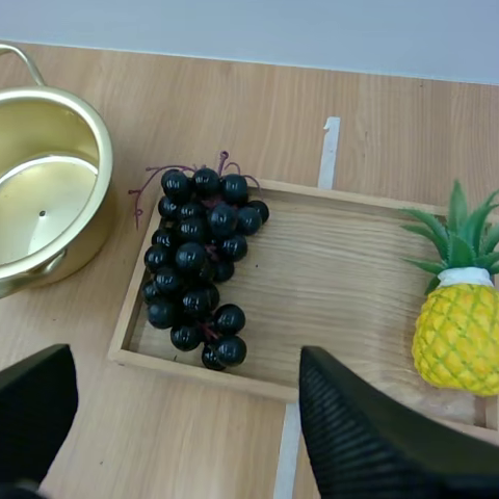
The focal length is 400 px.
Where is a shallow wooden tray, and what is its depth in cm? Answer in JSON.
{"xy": [323, 280], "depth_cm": 30.4}
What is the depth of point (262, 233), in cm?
32.3
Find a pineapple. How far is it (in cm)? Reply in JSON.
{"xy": [466, 343], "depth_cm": 22.5}
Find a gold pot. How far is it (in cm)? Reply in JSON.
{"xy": [6, 203], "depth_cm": 35.5}
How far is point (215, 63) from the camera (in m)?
0.41
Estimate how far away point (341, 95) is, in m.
0.38
